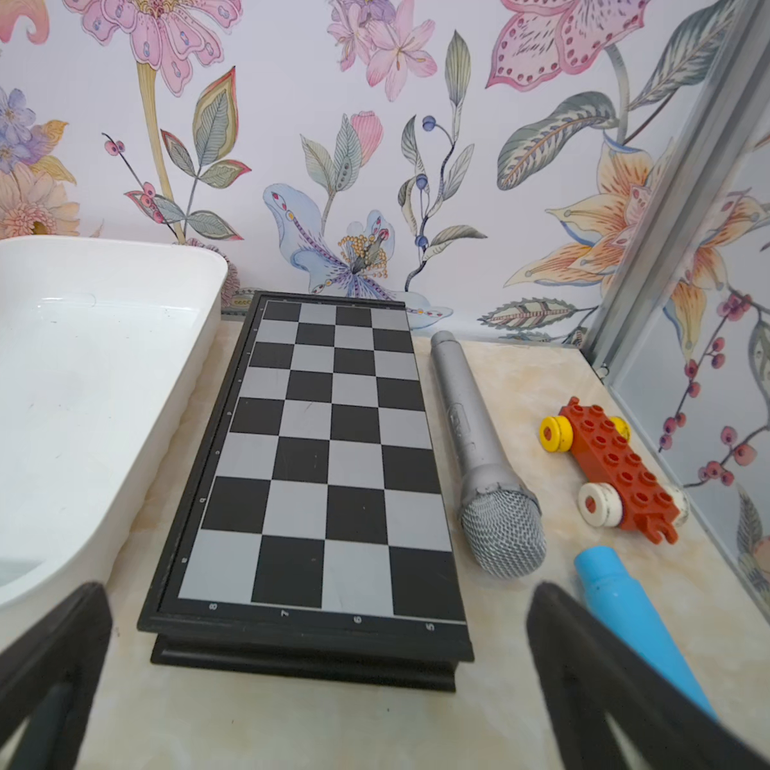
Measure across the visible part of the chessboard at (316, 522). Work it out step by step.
Physical size ≈ 30.9 cm
Edges: (302, 676), (337, 298)
Size in pixels = √((337 - 302)² + (676 - 298)²) = 380 px
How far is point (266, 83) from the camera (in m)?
0.393
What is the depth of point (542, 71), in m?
0.374
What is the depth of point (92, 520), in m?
0.205
